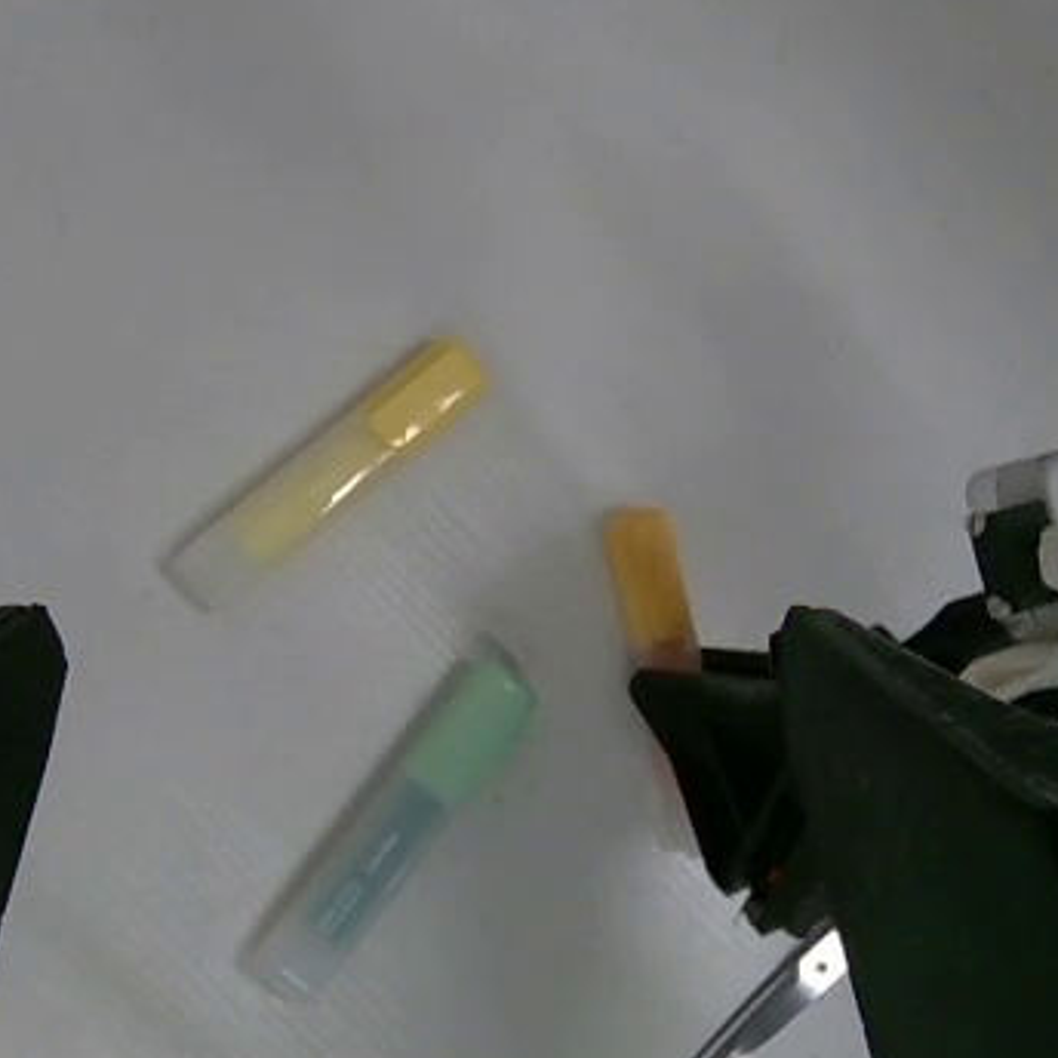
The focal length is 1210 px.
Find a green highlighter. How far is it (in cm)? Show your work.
Location: (478, 711)
Edges: (265, 982), (514, 670)
Size in the image = sqrt((514 - 265)**2 + (982 - 670)**2) = 399 px
True size ~ 12.0 cm
Depth = focal length * true size / size in the image = 1210 * 12.0 / 399 = 36.4 cm
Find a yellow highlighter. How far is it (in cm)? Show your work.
Location: (410, 407)
Edges: (185, 591), (475, 354)
Size in the image = sqrt((475 - 185)**2 + (591 - 354)**2) = 375 px
True size ~ 12.0 cm
Depth = focal length * true size / size in the image = 1210 * 12.0 / 375 = 38.7 cm
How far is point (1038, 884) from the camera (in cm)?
8.5
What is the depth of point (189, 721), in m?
0.36
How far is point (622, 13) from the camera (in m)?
0.44
